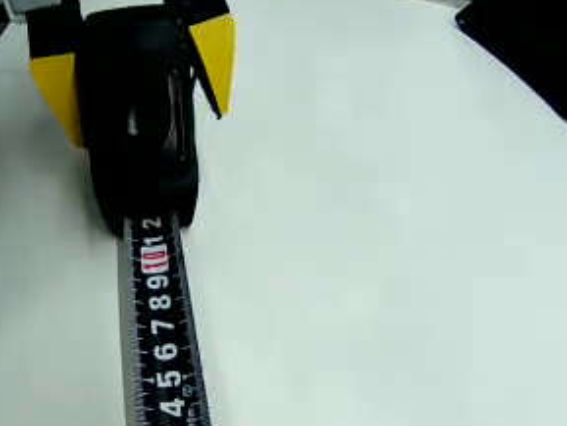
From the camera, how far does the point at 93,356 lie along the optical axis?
13.4 cm

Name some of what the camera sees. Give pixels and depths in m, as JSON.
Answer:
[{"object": "blade", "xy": [159, 338], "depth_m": 0.131}, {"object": "tape measure case", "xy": [136, 122], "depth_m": 0.145}]

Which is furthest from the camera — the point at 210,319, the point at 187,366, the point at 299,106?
the point at 299,106

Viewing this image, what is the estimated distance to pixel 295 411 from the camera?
0.442 feet

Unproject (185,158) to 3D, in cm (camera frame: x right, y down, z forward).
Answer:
(-3.8, -2.2, 16.1)

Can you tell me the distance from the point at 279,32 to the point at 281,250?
25.8cm

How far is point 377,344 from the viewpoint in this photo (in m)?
0.159

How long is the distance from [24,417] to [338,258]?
5.71 inches

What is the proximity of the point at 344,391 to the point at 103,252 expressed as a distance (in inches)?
4.56

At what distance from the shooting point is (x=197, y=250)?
17.6 cm

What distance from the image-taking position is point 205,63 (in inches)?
6.86

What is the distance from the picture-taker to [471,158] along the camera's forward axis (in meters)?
0.270

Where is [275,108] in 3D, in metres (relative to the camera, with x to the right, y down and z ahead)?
(-0.003, -0.067, 0.264)

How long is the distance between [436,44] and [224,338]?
42.0cm

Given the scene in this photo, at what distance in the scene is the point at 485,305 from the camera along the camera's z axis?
184 millimetres

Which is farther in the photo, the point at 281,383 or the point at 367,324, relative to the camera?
the point at 367,324

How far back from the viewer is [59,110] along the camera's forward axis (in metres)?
0.160

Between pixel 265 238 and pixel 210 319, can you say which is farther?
pixel 265 238
